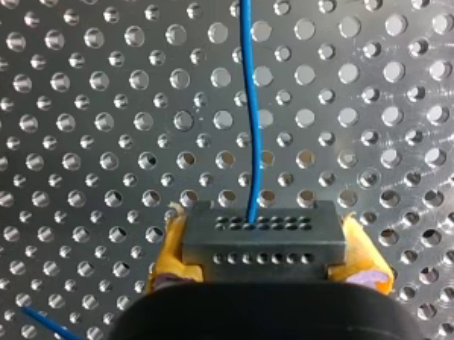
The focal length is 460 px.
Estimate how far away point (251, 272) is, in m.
0.125
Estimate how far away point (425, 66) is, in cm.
20.7
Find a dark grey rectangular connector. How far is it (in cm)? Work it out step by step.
Position in the image: (283, 248)
Edge pixels: (182, 242), (343, 240)
Apparent size = sqrt((343 - 182)^2 + (242 - 240)^2) = 161 px
True size ≈ 4.3 cm
Depth = focal length * true size / apparent size = 460 * 4.3 / 161 = 12.3 cm
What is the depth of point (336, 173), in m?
0.223
